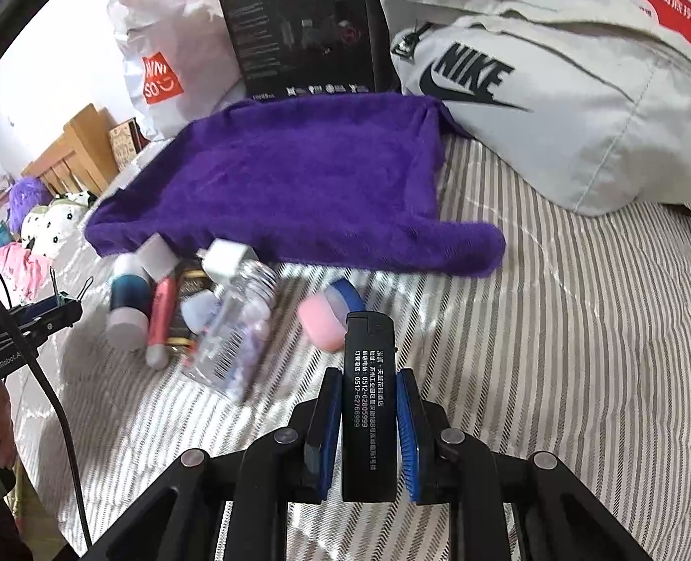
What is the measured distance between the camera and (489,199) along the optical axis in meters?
0.221

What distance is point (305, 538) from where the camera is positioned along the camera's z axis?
0.111 m

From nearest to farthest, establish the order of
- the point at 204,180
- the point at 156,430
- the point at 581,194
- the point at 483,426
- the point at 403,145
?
the point at 483,426
the point at 156,430
the point at 581,194
the point at 403,145
the point at 204,180

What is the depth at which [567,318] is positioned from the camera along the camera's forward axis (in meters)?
0.153

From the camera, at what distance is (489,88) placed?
7.87 inches

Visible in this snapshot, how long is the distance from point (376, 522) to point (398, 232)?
0.150 meters

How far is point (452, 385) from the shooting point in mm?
147

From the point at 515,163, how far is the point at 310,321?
0.216 metres

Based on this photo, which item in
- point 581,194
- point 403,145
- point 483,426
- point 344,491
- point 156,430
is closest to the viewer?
point 344,491

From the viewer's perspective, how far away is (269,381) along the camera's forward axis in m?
0.165

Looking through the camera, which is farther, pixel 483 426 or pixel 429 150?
pixel 429 150

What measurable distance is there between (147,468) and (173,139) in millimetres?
383

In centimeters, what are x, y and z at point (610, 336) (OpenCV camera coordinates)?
(17.0, 3.3, 13.9)

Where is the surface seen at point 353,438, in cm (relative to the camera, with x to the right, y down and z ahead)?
(0.2, 5.8, 10.2)

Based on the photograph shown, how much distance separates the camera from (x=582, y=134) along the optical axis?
146 millimetres

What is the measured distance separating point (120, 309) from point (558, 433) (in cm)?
28.9

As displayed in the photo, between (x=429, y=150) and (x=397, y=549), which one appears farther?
(x=429, y=150)

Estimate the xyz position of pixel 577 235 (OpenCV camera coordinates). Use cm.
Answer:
(18.1, -3.9, 18.8)

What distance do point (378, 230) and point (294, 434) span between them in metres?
0.118

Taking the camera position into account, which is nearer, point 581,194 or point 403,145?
point 581,194

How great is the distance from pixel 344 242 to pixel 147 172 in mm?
298

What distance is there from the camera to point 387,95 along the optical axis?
0.280 metres

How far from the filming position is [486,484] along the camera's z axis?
0.050 meters
